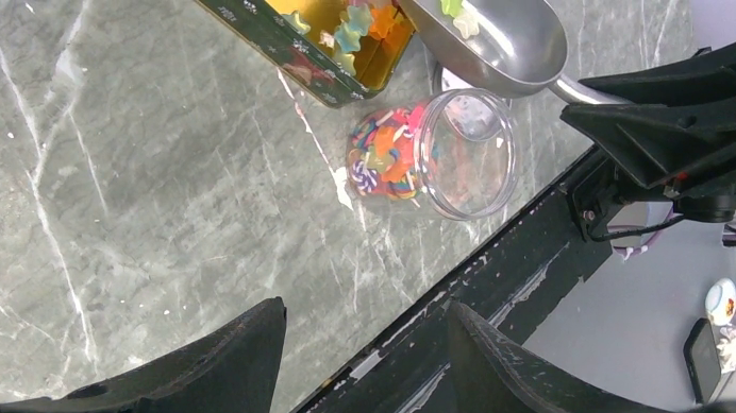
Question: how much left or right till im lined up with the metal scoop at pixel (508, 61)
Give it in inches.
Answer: 3.4 inches to the right, roughly.

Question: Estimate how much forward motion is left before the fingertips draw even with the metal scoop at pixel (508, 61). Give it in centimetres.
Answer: Around 21.4 centimetres to go.

